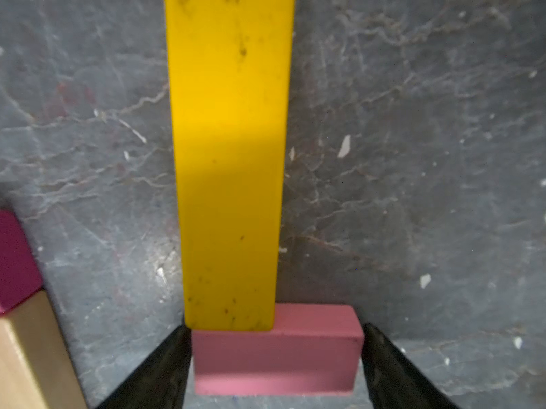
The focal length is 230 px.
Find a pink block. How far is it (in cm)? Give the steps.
Pixel: (276, 357)
Endpoints: (192, 350), (362, 348)
Apparent size = √((362 - 192)² + (350 - 348)²) = 170 px
Real size ≈ 6.0 cm
Distance = focal length · real size / apparent size = 230 · 6.0 / 170 = 8.1 cm
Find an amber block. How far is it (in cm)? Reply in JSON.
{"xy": [229, 159], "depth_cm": 6.2}
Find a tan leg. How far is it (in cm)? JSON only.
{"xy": [10, 361], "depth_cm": 7.7}
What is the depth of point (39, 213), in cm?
7.7
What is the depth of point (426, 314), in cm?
9.7
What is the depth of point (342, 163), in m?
0.08
